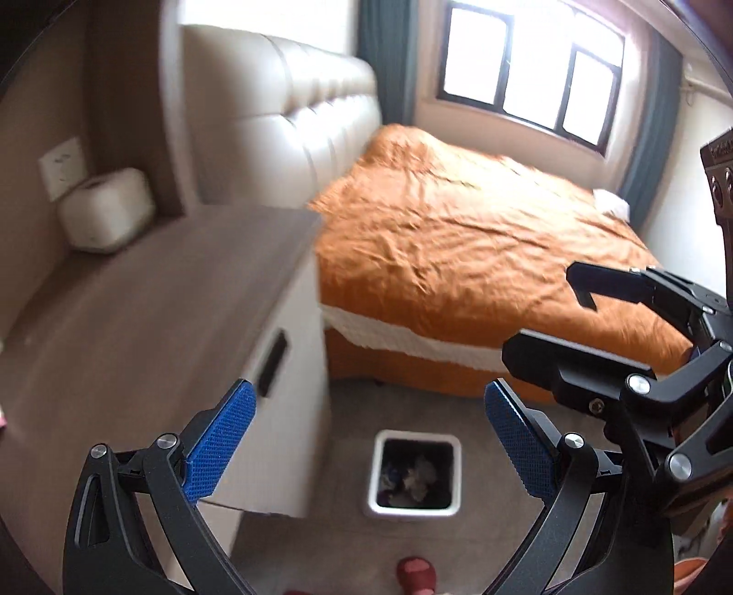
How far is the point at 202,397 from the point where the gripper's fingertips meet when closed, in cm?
11.4

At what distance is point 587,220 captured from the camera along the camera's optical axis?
1.118 meters

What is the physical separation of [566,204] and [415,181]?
0.928 meters

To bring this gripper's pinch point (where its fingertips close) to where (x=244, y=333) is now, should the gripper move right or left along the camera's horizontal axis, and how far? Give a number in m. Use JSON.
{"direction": "left", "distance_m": 0.091}

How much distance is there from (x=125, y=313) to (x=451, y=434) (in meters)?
0.997

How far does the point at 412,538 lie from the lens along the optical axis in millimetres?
644

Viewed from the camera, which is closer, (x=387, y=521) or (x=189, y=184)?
(x=189, y=184)

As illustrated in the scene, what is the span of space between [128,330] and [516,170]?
2.011 meters

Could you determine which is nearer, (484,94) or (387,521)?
(387,521)

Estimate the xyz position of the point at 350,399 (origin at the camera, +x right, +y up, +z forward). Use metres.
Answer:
(-0.060, -0.340, 0.992)

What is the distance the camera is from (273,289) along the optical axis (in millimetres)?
231

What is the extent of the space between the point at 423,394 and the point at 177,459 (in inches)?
40.73

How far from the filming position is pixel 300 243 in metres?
0.282

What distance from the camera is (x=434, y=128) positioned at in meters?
1.863

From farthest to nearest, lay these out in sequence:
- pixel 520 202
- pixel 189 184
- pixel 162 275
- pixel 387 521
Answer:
pixel 520 202
pixel 387 521
pixel 189 184
pixel 162 275

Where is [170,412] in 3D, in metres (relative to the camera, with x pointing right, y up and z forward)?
(-0.130, -0.070, 0.144)

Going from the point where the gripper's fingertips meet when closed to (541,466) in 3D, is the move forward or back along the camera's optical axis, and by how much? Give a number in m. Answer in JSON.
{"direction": "back", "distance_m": 0.068}

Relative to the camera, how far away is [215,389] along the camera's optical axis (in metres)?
0.161

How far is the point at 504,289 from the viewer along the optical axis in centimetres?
67.5

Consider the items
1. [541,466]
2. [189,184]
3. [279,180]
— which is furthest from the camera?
[279,180]

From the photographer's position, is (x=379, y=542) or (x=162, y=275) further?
(x=379, y=542)

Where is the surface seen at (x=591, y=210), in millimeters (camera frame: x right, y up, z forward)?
(1397, 594, 1261)

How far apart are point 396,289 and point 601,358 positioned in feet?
1.924

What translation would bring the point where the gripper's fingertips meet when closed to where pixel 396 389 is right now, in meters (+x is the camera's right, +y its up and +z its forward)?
(0.113, -0.278, 0.899)

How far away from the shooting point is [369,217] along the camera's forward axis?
0.847 metres

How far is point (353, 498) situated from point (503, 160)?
2095 millimetres

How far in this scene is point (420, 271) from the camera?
696 mm
